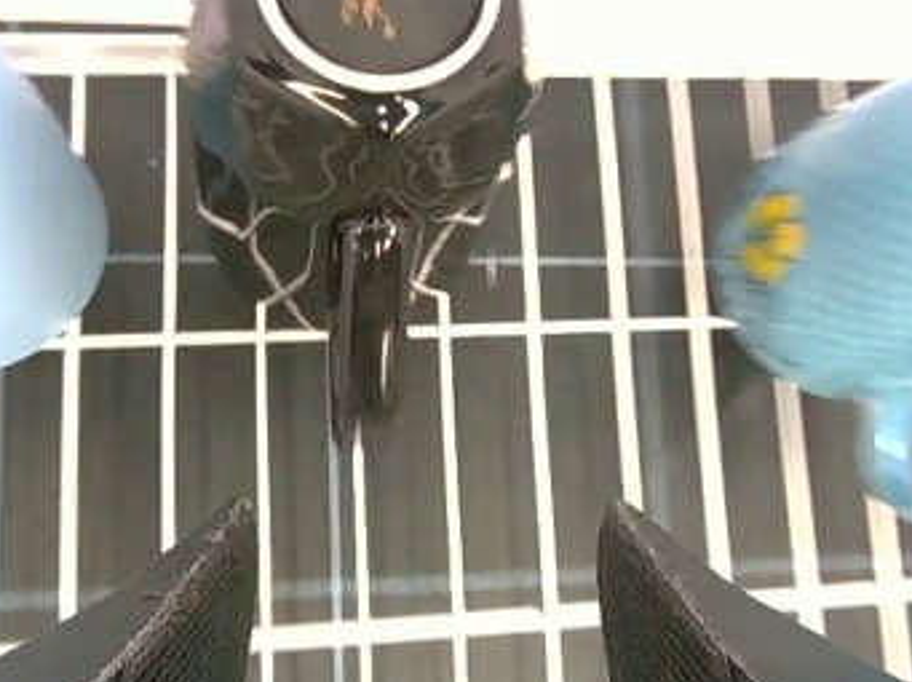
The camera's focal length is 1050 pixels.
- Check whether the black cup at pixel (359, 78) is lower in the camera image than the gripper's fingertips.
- No.
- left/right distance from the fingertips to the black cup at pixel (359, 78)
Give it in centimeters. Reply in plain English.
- Relative to the jaws, the side-to-side position of the black cup at pixel (359, 78) is 1.3 centimeters left.
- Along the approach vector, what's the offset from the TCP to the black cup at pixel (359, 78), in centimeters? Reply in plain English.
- The forward offset of the black cup at pixel (359, 78) from the gripper's fingertips along the approach axis is 9.3 centimeters.
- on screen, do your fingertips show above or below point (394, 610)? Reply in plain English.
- The fingertips appear above point (394, 610) in the photo.
